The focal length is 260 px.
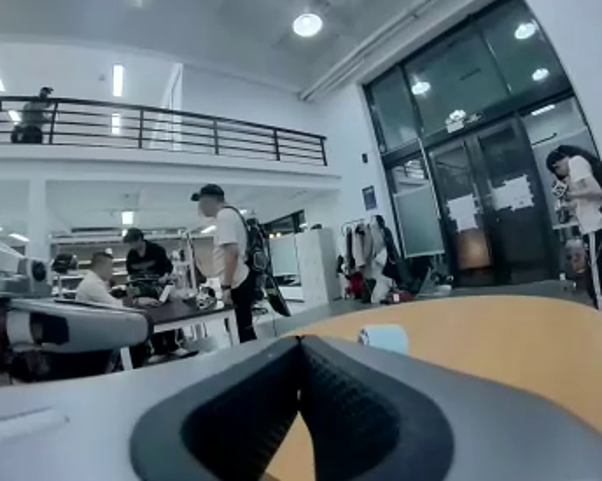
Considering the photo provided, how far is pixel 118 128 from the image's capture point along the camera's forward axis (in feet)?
8.82

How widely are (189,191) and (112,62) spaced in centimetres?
258.7

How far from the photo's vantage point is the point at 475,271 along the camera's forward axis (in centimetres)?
319.3

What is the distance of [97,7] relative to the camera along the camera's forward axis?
2.19 m

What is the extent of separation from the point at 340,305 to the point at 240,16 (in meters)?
4.55

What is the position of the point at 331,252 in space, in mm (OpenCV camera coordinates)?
(498, 204, 4297)

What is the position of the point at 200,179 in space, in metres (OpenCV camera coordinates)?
(-1.244, -0.739, 3.087)

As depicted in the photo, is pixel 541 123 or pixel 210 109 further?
pixel 210 109

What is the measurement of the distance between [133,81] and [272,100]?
245.7 cm

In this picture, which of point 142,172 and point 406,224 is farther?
point 406,224

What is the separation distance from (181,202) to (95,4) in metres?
3.06

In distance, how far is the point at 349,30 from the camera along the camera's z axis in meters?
3.40

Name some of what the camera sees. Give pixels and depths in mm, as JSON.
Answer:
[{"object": "fan", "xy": [382, 338], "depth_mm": 284}]

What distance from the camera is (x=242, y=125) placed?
3.64 m

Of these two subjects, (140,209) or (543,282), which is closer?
(543,282)

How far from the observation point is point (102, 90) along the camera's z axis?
353.7 centimetres

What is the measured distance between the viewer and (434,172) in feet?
11.51

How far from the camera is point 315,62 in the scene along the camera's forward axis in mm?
4157
